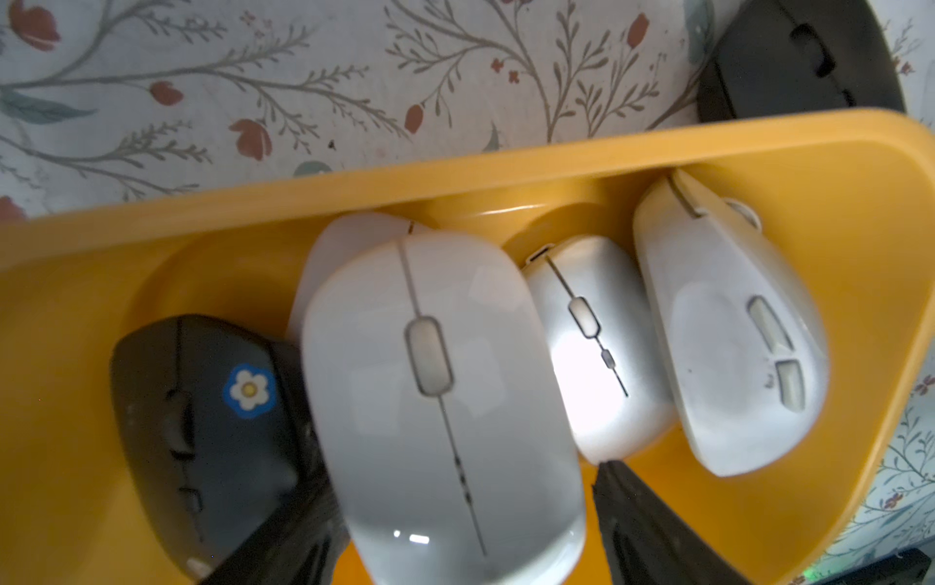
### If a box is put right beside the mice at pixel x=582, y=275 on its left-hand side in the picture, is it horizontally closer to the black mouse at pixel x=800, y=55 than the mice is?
no

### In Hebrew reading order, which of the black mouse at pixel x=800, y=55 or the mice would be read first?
the black mouse

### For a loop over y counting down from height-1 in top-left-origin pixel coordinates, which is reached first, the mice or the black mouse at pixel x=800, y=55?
the mice

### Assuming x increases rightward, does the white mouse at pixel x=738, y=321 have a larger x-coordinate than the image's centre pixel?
yes

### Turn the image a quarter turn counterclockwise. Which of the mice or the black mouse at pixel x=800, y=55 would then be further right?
the mice

